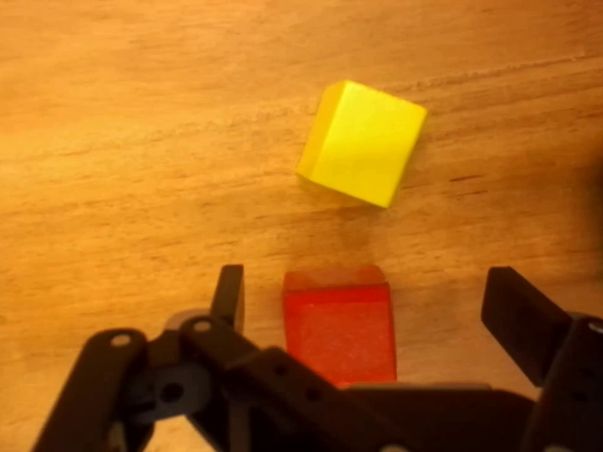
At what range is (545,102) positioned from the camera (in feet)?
0.573

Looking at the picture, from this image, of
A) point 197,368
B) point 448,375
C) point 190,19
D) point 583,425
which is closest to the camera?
point 583,425

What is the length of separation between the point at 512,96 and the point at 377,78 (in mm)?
50

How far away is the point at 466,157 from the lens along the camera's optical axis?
0.178 meters

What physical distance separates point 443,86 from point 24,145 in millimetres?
163

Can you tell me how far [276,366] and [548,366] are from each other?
8.5 centimetres

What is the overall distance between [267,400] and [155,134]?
125 millimetres

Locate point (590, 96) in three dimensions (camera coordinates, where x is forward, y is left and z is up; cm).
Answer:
(17.4, -10.5, 4.7)

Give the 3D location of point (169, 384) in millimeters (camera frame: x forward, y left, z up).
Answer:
(112, 32, -39)

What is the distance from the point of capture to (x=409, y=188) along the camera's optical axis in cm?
18.0

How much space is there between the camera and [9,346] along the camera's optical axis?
19.0 cm

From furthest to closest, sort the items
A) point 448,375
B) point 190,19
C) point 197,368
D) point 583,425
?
1. point 448,375
2. point 190,19
3. point 197,368
4. point 583,425

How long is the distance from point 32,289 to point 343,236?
0.131 metres

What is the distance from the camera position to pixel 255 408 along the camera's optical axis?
0.092 metres

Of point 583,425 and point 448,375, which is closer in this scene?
point 583,425

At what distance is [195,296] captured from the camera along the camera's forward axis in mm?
187

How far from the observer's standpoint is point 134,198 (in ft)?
0.591

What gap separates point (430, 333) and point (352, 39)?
0.387ft

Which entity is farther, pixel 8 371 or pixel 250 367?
pixel 8 371

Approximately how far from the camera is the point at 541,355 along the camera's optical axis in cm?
13.3

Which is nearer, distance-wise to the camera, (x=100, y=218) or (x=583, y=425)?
(x=583, y=425)

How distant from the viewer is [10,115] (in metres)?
0.175

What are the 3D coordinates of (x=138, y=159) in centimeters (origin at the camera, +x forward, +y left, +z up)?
(17.8, 6.4, 2.6)
